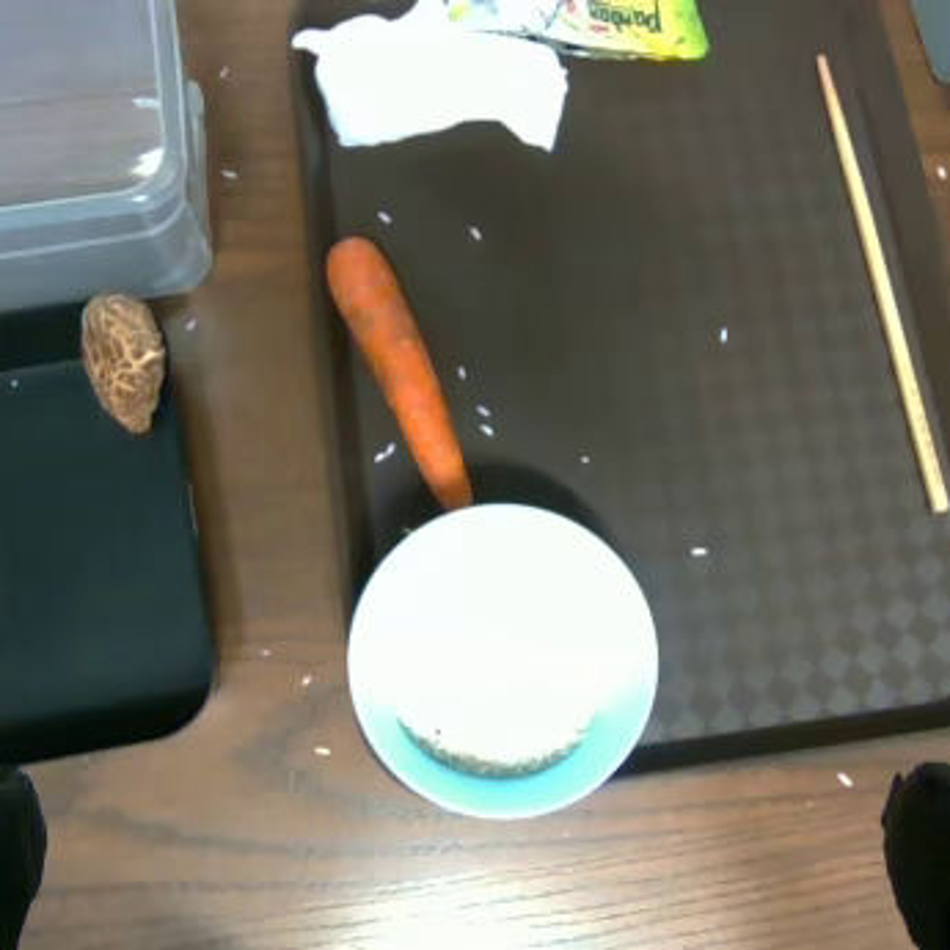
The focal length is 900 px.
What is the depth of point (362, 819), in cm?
37.8
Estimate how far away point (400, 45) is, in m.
0.43
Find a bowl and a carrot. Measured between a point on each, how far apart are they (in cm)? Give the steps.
Bowl: pixel (502, 582), depth ≈ 37.5 cm
Carrot: pixel (362, 276), depth ≈ 39.6 cm
Gap across the image ≈ 14.7 cm
Depth gap = 39.6 - 37.5 = 2.1 cm
Distance = sqrt(gap across the image^2 + depth gap^2) = sqrt(14.7^2 + 2.1^2) = 14.8 cm
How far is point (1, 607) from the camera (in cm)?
38.7
